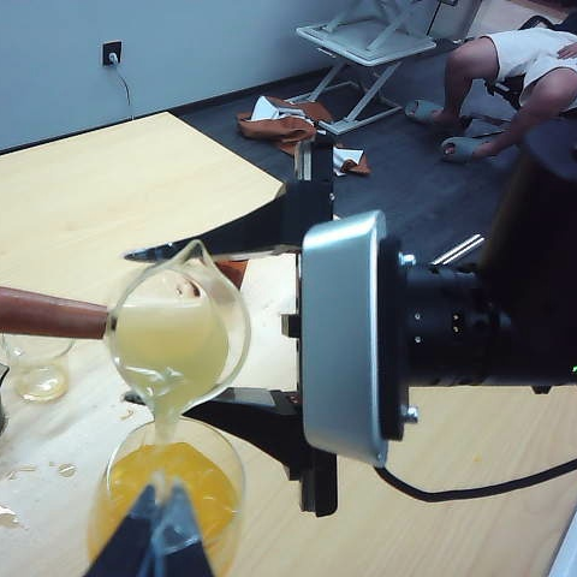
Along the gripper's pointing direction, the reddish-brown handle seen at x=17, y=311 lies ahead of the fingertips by 0.119 metres.
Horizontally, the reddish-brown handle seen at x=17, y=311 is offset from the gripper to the left.
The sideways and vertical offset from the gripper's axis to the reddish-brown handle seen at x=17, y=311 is 0.069 metres to the left and 0.033 metres down.
